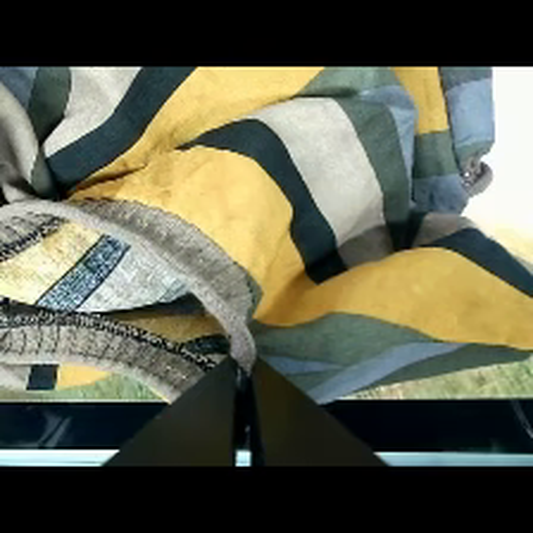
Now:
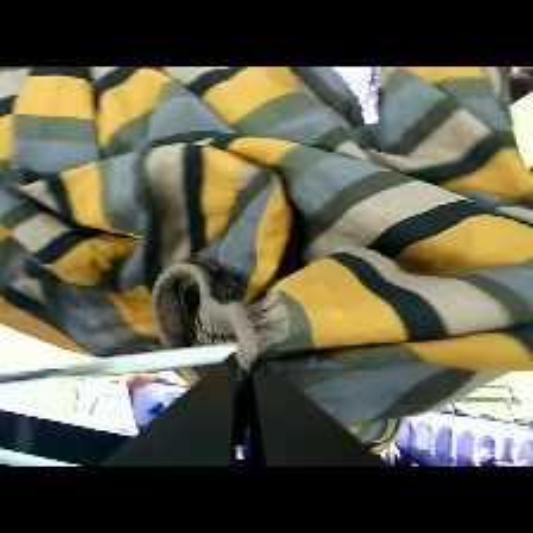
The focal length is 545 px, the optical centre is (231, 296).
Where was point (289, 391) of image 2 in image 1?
on the gripper
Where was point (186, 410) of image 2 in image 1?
on the gripper
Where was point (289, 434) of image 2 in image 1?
on the gripper
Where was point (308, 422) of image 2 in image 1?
on the gripper
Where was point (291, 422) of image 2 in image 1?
on the gripper
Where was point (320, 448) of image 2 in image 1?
on the gripper
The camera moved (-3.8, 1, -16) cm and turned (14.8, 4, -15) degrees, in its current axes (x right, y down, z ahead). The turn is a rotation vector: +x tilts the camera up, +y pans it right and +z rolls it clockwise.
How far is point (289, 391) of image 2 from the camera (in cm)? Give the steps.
Match in image 1: it moves with the camera, so can't triangulate
Depth by eye ≈ 16.5 cm
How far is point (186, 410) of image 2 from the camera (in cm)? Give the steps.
Match in image 1: it moves with the camera, so can't triangulate
Depth by eye ≈ 15.0 cm
